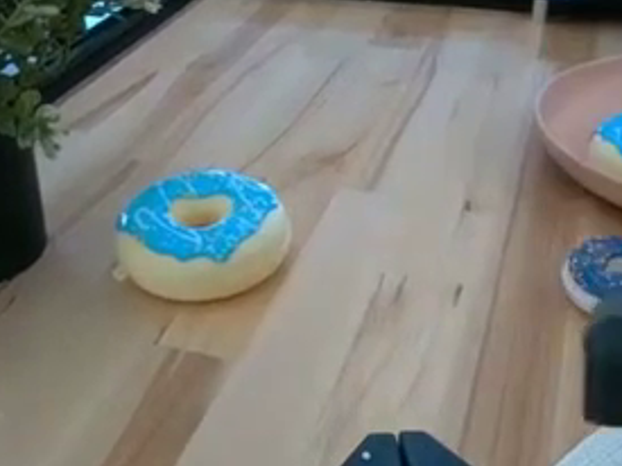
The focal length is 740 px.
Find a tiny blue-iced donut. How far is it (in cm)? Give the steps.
Pixel: (202, 243)
Edges: (118, 235), (290, 235)
Apparent span = 290 − 118 = 172 px
Real span ≈ 7.8 cm
Distance = focal length × real span ÷ apparent span = 740 × 7.8 ÷ 172 = 33.6 cm
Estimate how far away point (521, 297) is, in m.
0.334
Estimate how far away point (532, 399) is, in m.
0.286
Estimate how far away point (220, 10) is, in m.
0.639
